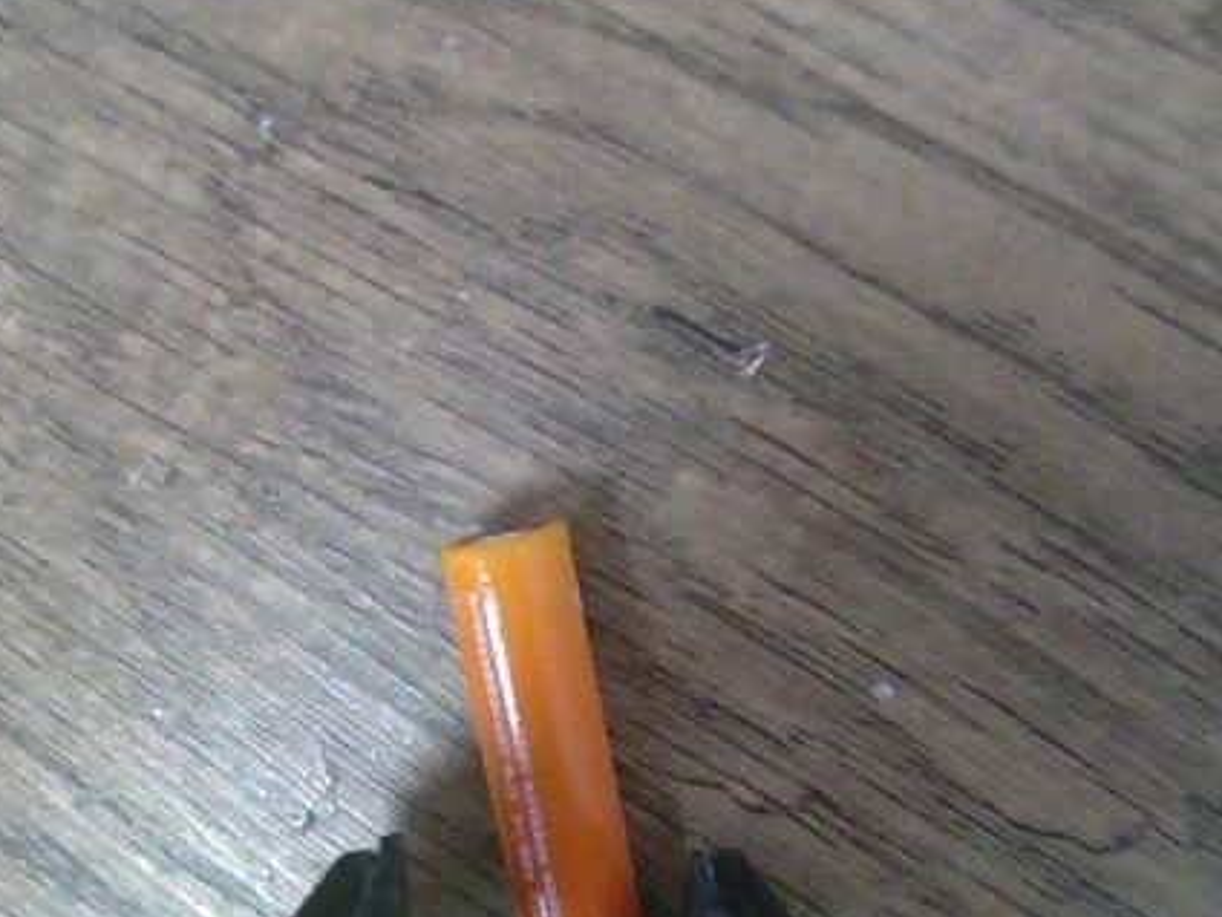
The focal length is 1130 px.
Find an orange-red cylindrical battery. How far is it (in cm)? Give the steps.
Location: (511, 583)
Edge pixels: (494, 804), (615, 780)
Span in the image = √((615 − 494)² + (804 − 780)²) = 123 px
Actual span ≈ 1.0 cm
Distance = focal length × actual span / span in the image = 1130 × 1.0 / 123 = 9.2 cm
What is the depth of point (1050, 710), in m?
0.09
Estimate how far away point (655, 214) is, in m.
0.09
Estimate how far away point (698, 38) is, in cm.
8.7
